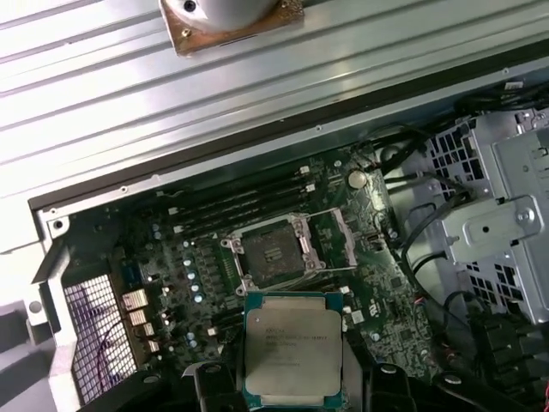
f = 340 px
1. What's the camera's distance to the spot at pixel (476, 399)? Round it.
The spot at pixel (476, 399) lies at roughly 9cm from the camera.
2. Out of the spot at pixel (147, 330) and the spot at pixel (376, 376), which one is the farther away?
Of the spot at pixel (147, 330) and the spot at pixel (376, 376), the more remote from the camera is the spot at pixel (147, 330).
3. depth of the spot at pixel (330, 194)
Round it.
From the viewpoint of this photo, the spot at pixel (330, 194) is 38cm away.
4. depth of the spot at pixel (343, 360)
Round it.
The spot at pixel (343, 360) lies at roughly 14cm from the camera.
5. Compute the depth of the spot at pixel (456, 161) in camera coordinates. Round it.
Judging by eye, the spot at pixel (456, 161) is 34cm from the camera.
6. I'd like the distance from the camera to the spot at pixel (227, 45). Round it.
The estimated depth of the spot at pixel (227, 45) from the camera is 41cm.
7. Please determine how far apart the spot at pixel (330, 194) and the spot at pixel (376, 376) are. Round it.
The spot at pixel (330, 194) and the spot at pixel (376, 376) sit about 29cm from each other.
